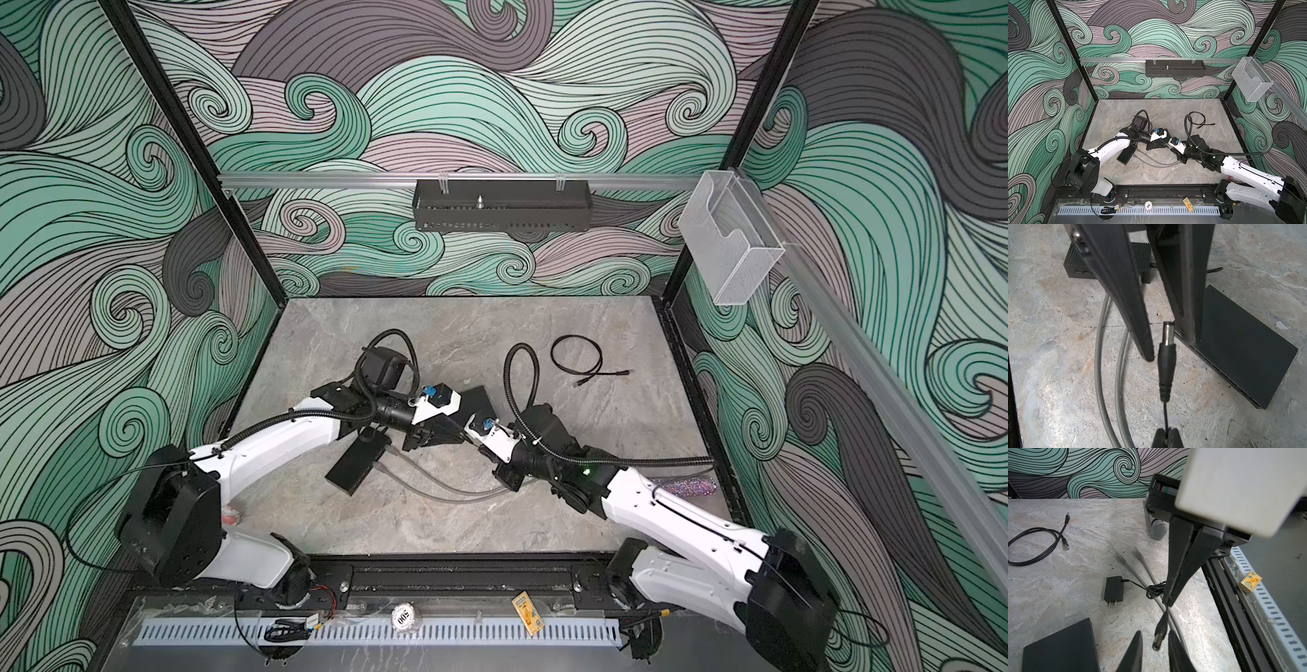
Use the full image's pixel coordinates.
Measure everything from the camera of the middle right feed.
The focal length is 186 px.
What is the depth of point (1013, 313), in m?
0.286
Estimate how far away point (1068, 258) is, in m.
0.307
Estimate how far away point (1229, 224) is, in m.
0.426
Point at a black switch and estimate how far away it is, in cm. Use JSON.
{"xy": [1246, 347], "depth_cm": 26.2}
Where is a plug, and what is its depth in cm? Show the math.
Location: (1168, 352)
Endpoints: (1166, 321), (1166, 402)
Size in pixels = 402 - 321 = 81 px
Actual size ~ 3.4 cm
Depth = focal length * actual size / size in pixels = 186 * 3.4 / 81 = 7.8 cm
